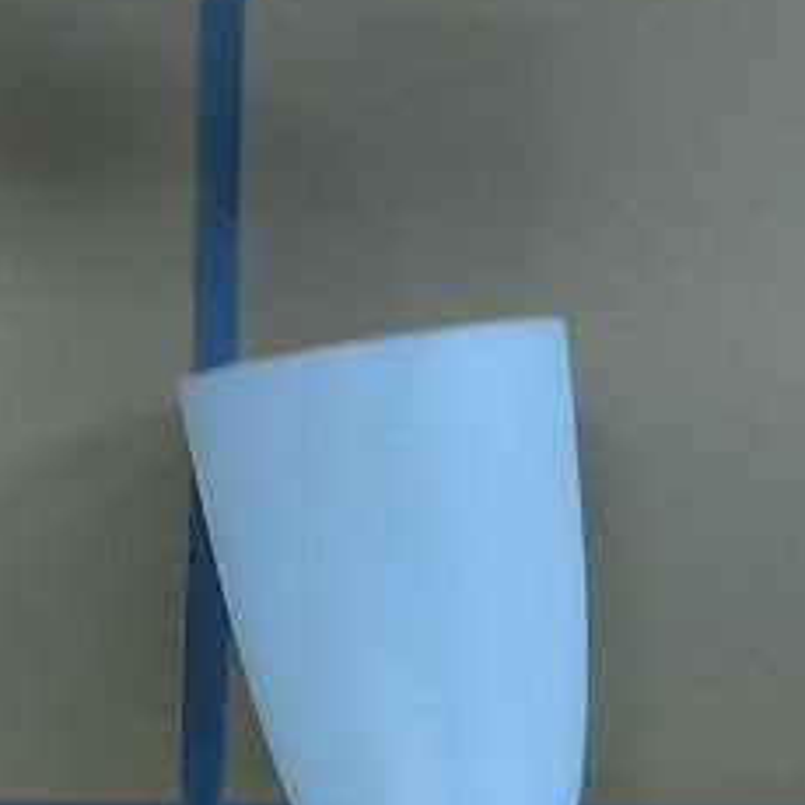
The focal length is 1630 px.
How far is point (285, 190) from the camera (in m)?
0.360
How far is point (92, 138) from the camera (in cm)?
35.2
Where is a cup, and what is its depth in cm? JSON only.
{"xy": [386, 481], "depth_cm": 28.9}
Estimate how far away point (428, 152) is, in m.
0.366
